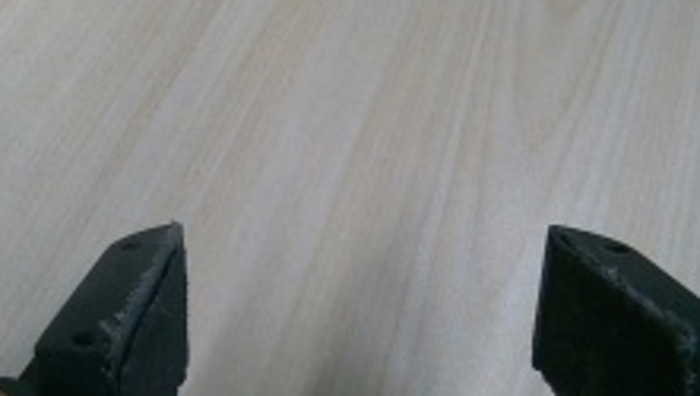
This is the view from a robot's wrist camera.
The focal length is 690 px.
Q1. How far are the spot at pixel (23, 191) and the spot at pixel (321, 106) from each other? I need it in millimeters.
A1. 65 mm

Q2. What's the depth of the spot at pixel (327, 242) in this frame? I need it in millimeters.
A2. 140 mm

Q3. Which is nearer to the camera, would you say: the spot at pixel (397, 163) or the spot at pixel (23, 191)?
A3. the spot at pixel (23, 191)

